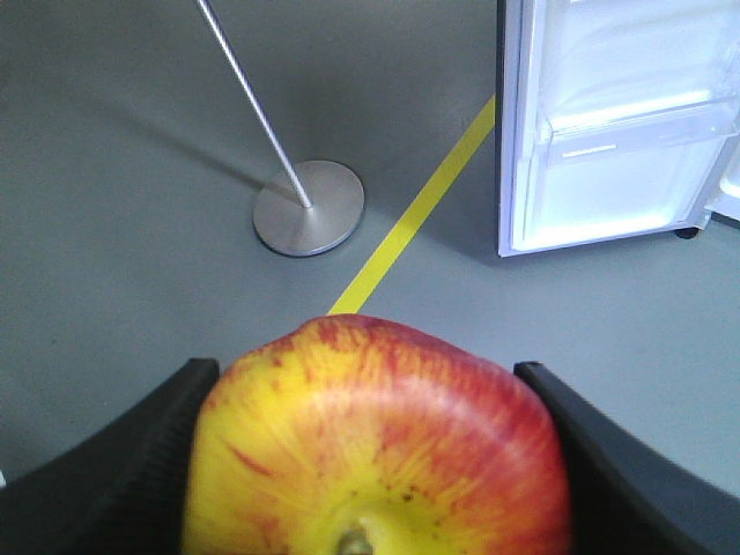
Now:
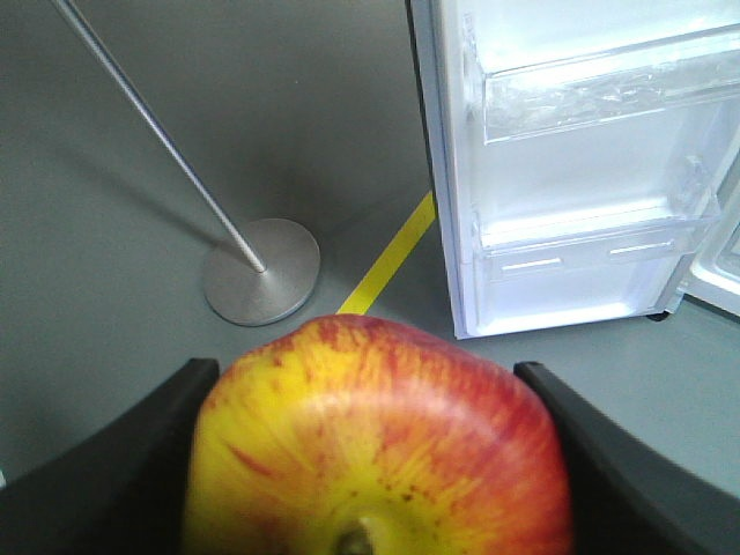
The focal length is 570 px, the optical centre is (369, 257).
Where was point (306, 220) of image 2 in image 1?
[348, 162]
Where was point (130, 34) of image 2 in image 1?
[162, 2]
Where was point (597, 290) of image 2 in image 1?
[636, 199]
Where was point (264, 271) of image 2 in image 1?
[310, 207]
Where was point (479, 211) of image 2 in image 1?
[545, 97]
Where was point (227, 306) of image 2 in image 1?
[278, 239]
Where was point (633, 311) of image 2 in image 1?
[667, 223]
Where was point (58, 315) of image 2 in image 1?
[113, 254]
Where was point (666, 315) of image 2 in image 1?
[696, 231]
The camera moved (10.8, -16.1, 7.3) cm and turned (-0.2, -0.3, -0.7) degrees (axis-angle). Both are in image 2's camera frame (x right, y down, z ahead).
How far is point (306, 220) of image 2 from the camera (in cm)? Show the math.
In image 1: (348, 162)
Lens distortion: small
With the camera's turn undone = (348, 162) rotated by (0.2, 0.3, 0.7) degrees = (352, 160)
Disparity in y = 160 - 220 = -60 px
Pixels from centre = 160 - 257 = -97 px
Depth = (focal length * move down - pixels from centre * move ahead) / disparity = (570 * (-16.1) - (-97) * 7.3) / (-60) = (-9177 - (-708.1)) / (-60) = -8468.9 / (-60) = 141.1 cm
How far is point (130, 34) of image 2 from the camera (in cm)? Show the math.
In image 1: (162, 2)
Lens distortion: small
With the camera's turn undone = (162, 2) rotated by (0.2, 0.3, 0.7) degrees = (168, -2)
Disparity in x = 168 - 130 = 38 px
Pixels from centre = 168 - 369 = -201 px
Depth = (focal length * move right - pixels from centre * move ahead) / disparity = (570 * 10.8 - (-201) * 7.3) / 38 = (6156 - (-1467.3)) / 38 = 7623.3 / 38 = 200.6 cm
